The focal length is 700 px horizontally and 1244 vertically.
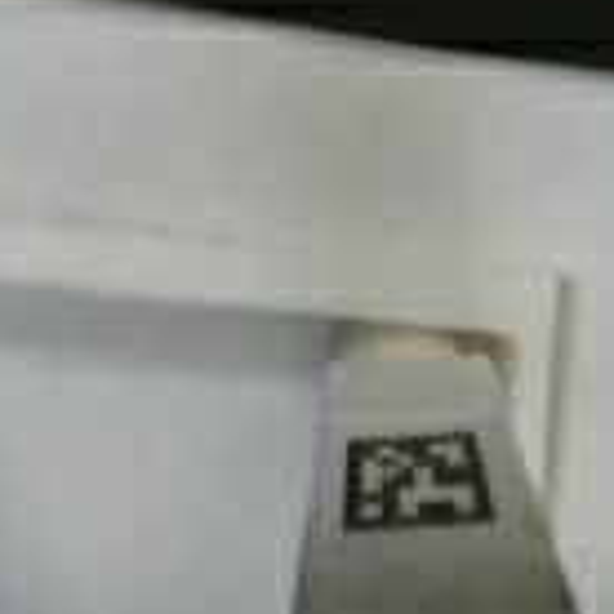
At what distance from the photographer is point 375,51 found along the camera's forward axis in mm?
123

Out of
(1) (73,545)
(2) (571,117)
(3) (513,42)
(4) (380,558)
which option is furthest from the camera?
(1) (73,545)

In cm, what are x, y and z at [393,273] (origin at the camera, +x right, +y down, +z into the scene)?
(1.6, -0.3, 12.8)

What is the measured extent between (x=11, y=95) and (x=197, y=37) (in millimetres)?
32

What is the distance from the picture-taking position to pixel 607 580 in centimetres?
13.2

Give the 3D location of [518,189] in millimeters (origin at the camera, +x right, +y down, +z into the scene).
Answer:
(38, -12, 124)

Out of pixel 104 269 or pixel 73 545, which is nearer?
pixel 104 269

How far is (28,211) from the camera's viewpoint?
5.17 inches

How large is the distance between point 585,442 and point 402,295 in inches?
1.52

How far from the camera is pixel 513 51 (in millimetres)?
148

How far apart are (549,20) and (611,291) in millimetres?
39

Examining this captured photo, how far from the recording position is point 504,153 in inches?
4.86

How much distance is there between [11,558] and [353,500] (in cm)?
11.1

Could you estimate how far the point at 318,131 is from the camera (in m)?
0.126

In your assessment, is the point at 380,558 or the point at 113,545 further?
the point at 113,545

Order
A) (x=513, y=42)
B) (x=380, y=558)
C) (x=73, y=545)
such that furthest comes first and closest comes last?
(x=73, y=545), (x=513, y=42), (x=380, y=558)

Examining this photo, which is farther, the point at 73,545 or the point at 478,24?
the point at 73,545

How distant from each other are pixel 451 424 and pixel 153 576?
0.093m

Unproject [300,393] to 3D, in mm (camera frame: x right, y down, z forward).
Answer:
(-1, 11, 159)

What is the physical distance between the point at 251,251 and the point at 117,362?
47mm

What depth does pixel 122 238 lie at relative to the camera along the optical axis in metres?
0.131

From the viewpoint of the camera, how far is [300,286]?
13.0cm

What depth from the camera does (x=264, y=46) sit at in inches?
4.89
